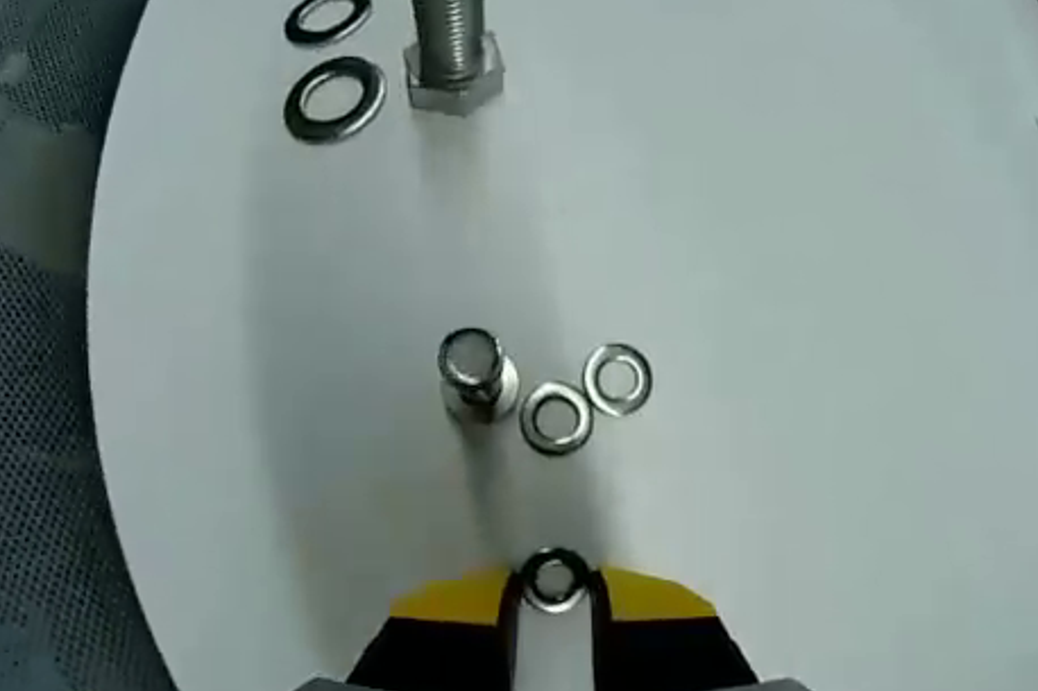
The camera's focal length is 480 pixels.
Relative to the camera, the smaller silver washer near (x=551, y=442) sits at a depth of 12.5 cm.
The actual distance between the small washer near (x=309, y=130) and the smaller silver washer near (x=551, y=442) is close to 12.3 cm.
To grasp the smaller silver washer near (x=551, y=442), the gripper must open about 1.9 cm.
